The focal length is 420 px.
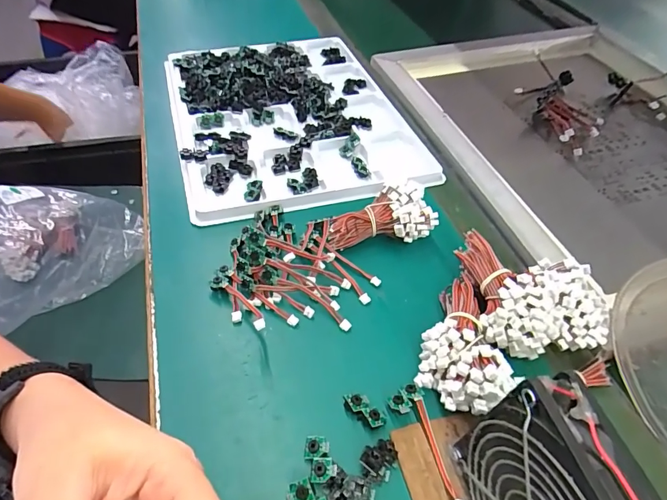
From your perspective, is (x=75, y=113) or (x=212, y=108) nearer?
(x=212, y=108)

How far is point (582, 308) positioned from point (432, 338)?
12.3 centimetres

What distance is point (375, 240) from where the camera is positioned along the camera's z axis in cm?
41.6

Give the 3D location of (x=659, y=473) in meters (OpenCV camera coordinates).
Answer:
(0.225, 0.156, 0.315)

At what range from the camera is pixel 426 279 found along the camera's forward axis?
40.5cm

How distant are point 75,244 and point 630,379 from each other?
781mm

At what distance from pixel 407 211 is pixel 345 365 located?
0.15m

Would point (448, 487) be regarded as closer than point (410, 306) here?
Yes

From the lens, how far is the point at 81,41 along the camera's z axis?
130.8 centimetres

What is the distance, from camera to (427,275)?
40.9 cm

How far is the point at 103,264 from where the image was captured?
68.8 cm

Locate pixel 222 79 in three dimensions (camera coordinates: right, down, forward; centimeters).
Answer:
(-14.9, -22.8, 54.9)

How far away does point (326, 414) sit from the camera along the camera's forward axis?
30.8 centimetres

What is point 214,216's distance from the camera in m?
0.42

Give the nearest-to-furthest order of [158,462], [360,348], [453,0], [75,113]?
[158,462] → [360,348] → [75,113] → [453,0]

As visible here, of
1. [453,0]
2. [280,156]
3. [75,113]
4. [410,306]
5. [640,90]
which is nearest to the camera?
[410,306]

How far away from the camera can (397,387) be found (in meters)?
0.32

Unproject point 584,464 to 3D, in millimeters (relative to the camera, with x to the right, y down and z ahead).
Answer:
(107, 92, 191)

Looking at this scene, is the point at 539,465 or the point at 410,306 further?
the point at 410,306

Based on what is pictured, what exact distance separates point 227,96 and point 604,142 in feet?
1.61

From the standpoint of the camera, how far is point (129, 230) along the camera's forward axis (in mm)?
701

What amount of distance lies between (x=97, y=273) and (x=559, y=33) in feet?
2.88

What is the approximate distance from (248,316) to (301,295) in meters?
0.05
